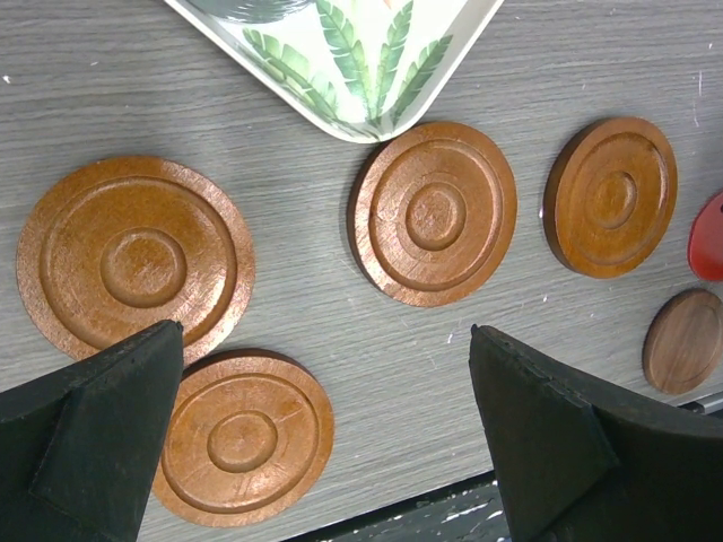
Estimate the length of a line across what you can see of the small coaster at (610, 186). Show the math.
Actual size ≈ 10.6 cm
Edge pixels: (584, 273), (636, 119)
Apparent size = √((636 − 584)² + (273 − 119)²) = 163 px
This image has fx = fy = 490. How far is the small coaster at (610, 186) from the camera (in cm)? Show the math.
Depth = focal length × actual size / apparent size = 490 × 10.6 / 163 = 31.9 cm
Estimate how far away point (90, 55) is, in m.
0.219
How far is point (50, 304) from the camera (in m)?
0.228
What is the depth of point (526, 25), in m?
0.288
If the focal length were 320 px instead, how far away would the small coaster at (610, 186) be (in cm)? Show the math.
Depth = focal length × actual size / apparent size = 320 × 10.6 / 163 = 20.8 cm
